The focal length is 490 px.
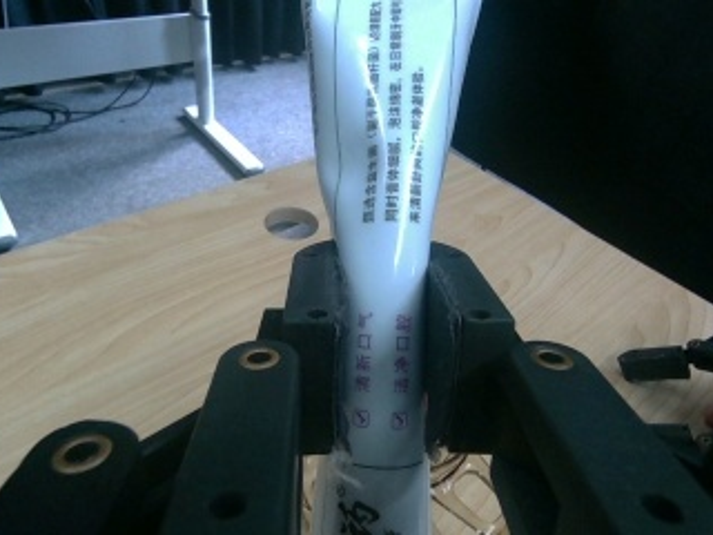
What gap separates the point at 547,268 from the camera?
0.453 m

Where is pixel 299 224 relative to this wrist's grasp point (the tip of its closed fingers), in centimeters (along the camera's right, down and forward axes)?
(-5.8, -4.9, 34.6)

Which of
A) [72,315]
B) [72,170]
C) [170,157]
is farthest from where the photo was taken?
[170,157]

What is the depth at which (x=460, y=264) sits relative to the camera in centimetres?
9.7

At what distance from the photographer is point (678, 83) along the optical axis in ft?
3.411

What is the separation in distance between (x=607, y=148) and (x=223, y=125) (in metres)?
1.330

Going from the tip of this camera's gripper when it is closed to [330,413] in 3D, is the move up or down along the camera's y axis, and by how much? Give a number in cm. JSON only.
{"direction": "down", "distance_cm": 1.7}

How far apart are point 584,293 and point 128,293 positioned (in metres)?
0.382

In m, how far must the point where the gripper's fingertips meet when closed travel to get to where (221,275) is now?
0.293

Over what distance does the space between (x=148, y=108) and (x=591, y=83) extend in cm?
159.0

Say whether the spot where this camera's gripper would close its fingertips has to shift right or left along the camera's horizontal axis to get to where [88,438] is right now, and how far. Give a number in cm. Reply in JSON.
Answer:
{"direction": "left", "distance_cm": 3.7}

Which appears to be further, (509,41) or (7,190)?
(7,190)

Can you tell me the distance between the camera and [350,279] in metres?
0.092

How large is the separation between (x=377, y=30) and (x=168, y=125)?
6.397 ft

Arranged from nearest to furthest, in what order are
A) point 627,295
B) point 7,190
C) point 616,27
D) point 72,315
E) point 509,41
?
1. point 72,315
2. point 627,295
3. point 616,27
4. point 509,41
5. point 7,190

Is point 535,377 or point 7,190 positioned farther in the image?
point 7,190

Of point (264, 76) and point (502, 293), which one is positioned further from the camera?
point (264, 76)

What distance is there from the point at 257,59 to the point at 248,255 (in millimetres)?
2204

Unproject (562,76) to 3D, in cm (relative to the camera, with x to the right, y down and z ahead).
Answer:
(50.2, -46.6, 120.5)

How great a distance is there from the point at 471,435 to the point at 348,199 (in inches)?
1.85

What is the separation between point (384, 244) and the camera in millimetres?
91

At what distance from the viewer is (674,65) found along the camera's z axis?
1035 mm

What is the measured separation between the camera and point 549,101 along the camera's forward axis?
125.1cm

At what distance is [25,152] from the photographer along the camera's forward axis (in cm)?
155.2

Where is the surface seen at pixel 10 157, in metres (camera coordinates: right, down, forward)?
(-1.137, -0.362, 1.519)

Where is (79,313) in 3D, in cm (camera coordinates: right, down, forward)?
(-19.9, 3.3, 33.6)

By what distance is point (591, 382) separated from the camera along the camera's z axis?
0.227 ft
